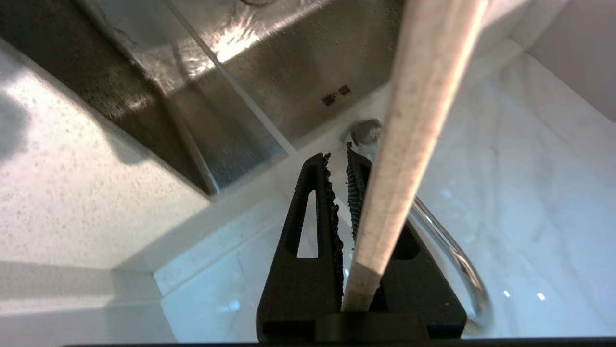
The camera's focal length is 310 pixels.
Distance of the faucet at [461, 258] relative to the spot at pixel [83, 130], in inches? about 19.6 inches
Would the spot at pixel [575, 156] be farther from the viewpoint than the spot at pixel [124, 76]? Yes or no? yes
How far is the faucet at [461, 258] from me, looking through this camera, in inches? about 18.6 inches
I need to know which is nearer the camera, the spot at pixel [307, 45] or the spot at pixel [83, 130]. the spot at pixel [83, 130]
